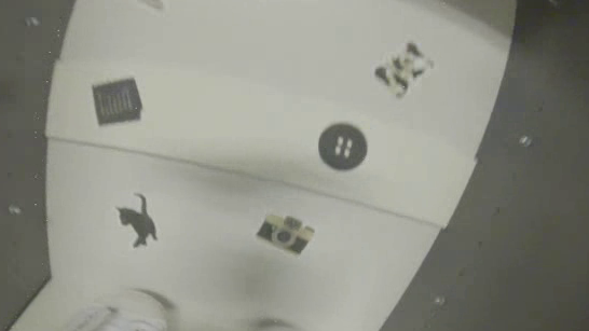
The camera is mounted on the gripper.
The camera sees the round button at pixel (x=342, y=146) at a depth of 26 centimetres.
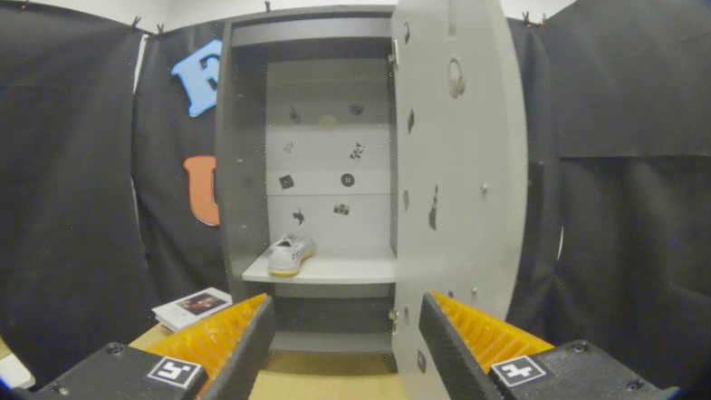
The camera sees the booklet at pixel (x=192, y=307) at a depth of 72 centimetres.
